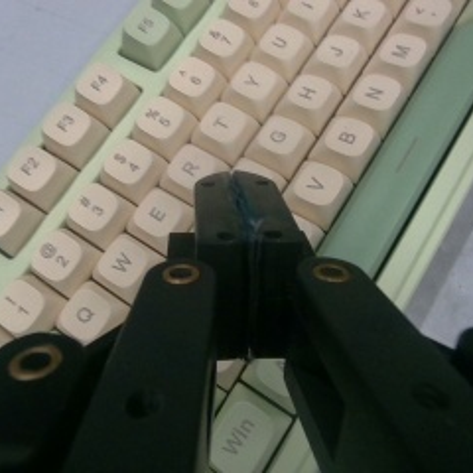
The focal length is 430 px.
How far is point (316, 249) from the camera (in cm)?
13.0
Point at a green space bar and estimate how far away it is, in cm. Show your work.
Location: (369, 221)
Edges: (391, 130), (441, 158)
Size in pixels = √((441 - 391)² + (158 - 130)²) = 57 px
Actual size ≈ 1.7 cm
Distance from the camera = focal length · actual size / size in pixels = 430 · 1.7 / 57 = 12.8 cm
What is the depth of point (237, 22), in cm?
15.4
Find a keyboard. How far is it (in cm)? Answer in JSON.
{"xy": [345, 97], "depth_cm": 14.4}
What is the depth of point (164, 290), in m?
0.07
